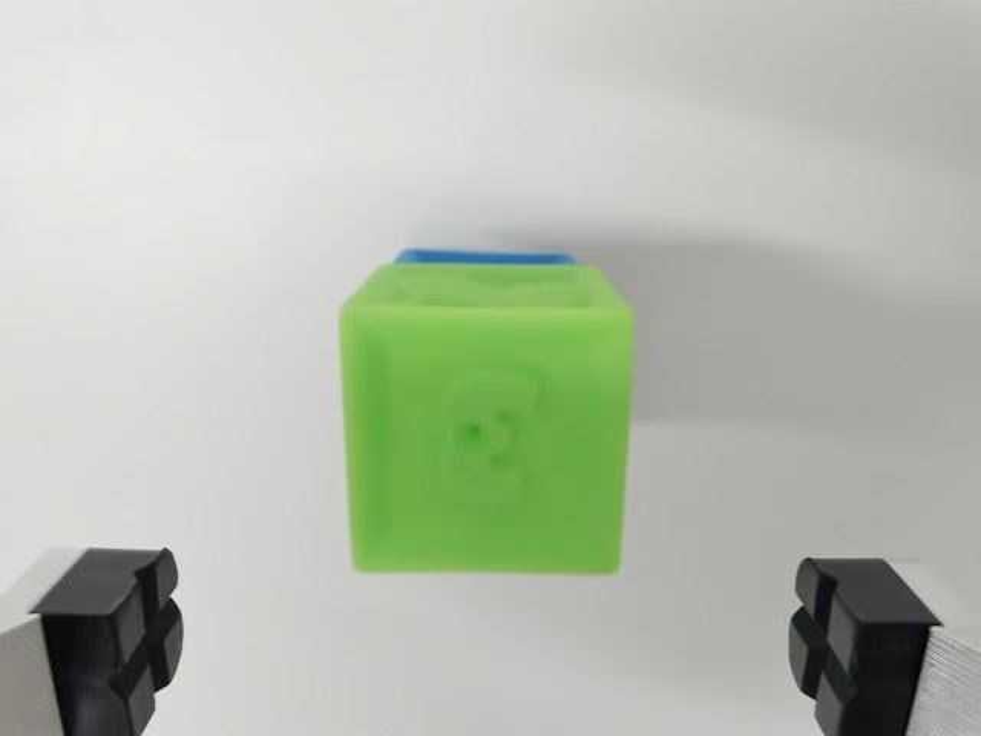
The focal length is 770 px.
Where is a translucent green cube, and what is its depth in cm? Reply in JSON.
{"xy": [488, 374], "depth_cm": 14.5}
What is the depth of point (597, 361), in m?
0.144
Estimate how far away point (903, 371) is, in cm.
25.1
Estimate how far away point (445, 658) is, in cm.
28.2
